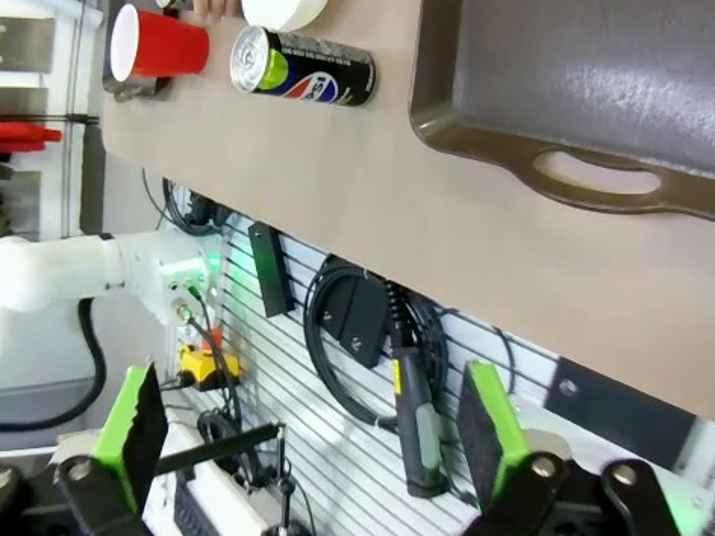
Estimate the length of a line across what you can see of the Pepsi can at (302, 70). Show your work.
True span ~ 4.8 cm
Opposite edges: (299, 98), (307, 38)
Span in the image = sqrt((307 - 299)**2 + (98 - 38)**2) = 61 px
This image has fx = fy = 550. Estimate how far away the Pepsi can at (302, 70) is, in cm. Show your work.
Depth = focal length * true span / span in the image = 550 * 4.8 / 61 = 43.3 cm
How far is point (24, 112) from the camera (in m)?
3.69
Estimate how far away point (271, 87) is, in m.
0.40
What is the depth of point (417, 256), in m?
0.43
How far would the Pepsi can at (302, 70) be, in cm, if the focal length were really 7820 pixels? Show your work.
Depth = focal length * true span / span in the image = 7820 * 4.8 / 61 = 615.3 cm
